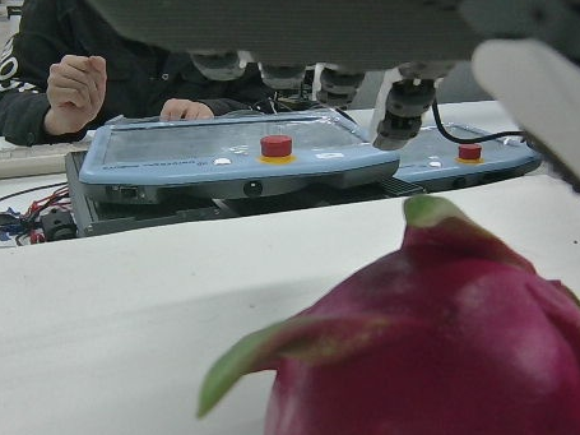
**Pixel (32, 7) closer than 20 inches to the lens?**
no

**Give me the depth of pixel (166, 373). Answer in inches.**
10.8

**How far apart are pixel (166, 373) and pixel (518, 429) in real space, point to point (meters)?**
0.189

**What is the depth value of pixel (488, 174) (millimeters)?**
741

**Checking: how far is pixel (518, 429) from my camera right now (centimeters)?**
11.9

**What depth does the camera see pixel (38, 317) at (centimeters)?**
31.8

